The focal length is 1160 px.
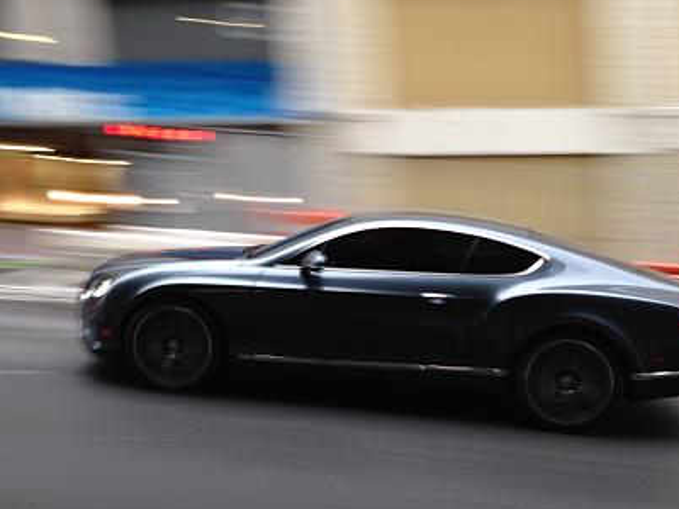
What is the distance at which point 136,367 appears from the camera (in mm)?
7703

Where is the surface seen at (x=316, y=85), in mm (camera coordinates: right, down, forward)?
(-354, -2594, 17914)

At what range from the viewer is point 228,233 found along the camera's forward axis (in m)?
16.4

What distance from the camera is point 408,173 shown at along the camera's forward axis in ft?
59.0

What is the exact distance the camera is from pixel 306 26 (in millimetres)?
17968

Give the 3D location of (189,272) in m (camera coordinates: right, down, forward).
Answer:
(-1.00, 0.12, 7.69)

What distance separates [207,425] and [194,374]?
709 millimetres

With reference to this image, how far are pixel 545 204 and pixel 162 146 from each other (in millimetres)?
5916

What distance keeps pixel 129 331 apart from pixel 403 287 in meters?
1.83

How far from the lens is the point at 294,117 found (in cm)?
1788

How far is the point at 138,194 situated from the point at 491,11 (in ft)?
20.1

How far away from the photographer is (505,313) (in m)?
7.48

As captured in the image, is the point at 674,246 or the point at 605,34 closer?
the point at 674,246

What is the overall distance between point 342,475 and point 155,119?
1263 cm

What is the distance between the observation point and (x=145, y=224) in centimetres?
1760

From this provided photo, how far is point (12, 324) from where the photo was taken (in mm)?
9858

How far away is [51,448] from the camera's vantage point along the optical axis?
640cm

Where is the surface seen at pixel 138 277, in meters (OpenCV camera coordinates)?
(-1.34, 0.15, 7.69)

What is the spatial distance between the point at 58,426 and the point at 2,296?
5112mm

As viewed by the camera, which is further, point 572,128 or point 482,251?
point 572,128

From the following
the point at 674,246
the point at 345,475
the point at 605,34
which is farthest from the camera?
the point at 605,34

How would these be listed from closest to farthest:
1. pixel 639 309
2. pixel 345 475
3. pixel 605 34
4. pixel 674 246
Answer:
pixel 345 475, pixel 639 309, pixel 674 246, pixel 605 34
